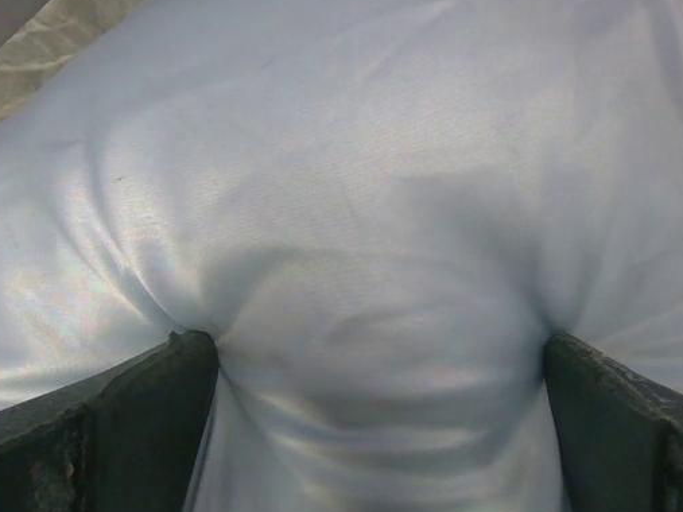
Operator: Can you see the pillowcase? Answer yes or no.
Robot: Yes.
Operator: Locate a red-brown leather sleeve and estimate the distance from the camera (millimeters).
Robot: Not in the image.
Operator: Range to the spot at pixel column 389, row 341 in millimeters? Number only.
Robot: 144
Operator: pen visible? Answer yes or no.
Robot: No.
